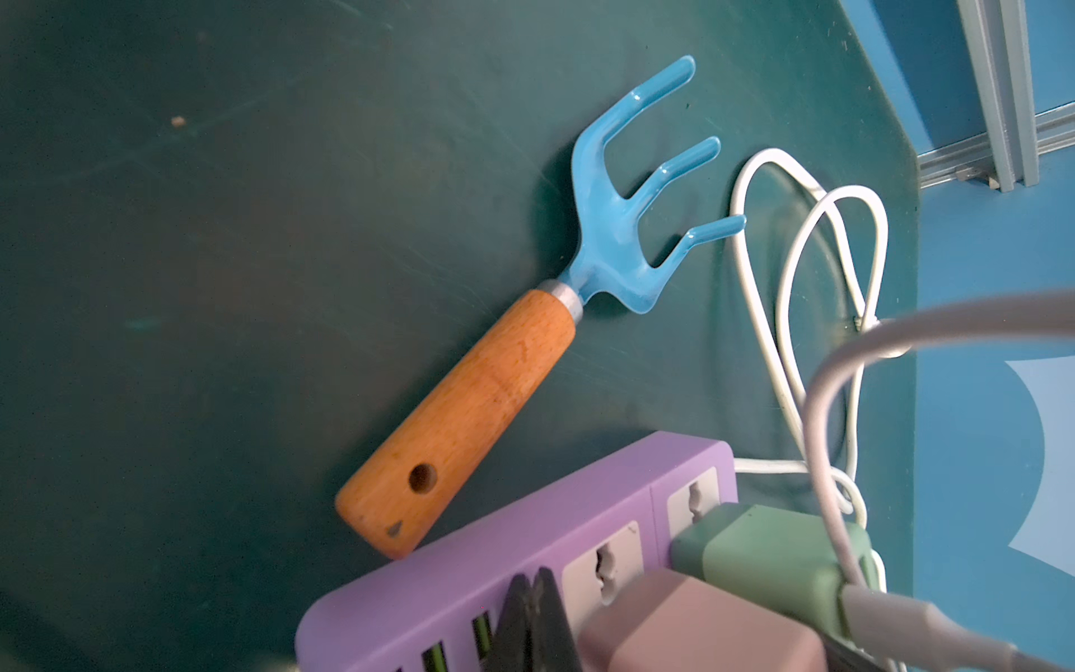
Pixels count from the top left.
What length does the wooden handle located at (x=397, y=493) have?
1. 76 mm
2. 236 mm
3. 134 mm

1

